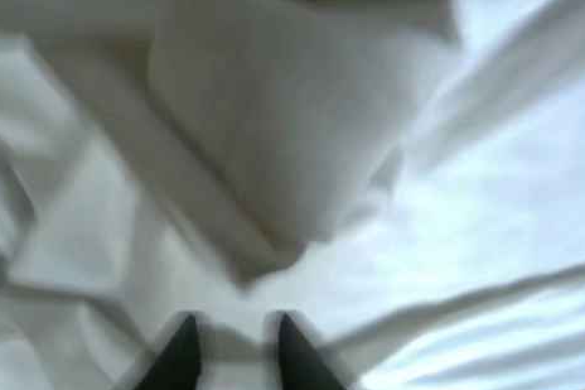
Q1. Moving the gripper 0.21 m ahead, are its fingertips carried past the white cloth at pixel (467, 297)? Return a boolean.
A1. True

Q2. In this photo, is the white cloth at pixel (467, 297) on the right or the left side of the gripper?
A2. Right

